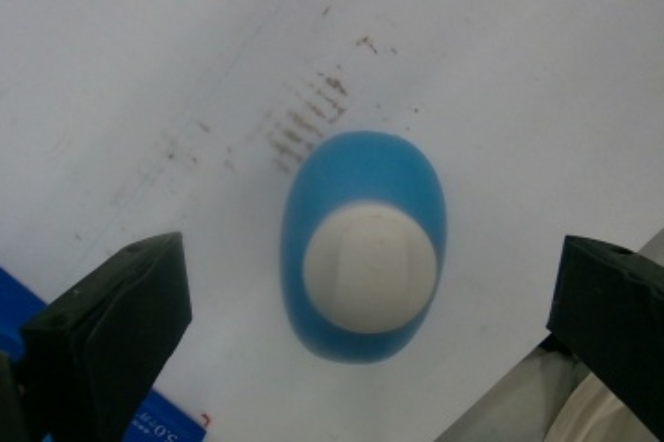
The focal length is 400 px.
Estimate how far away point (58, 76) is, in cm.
27.2
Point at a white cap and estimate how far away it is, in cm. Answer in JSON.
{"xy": [369, 260], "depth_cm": 9.1}
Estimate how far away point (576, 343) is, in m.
0.086
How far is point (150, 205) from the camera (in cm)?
28.6
